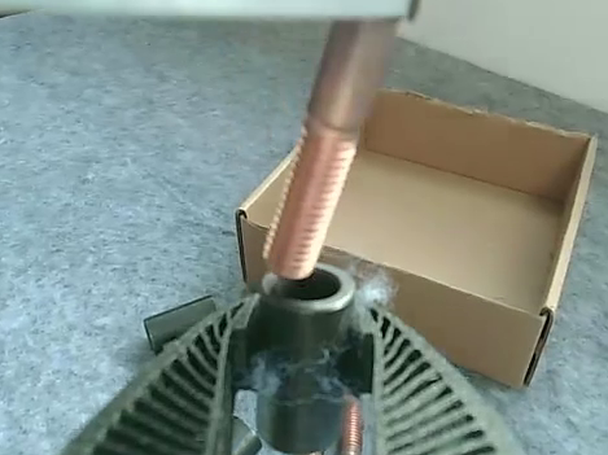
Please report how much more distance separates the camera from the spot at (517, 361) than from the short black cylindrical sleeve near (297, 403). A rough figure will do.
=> 14 cm
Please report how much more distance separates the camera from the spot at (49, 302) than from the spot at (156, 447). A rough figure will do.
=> 23 cm
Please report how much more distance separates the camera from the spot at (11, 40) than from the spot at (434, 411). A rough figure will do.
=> 48 cm
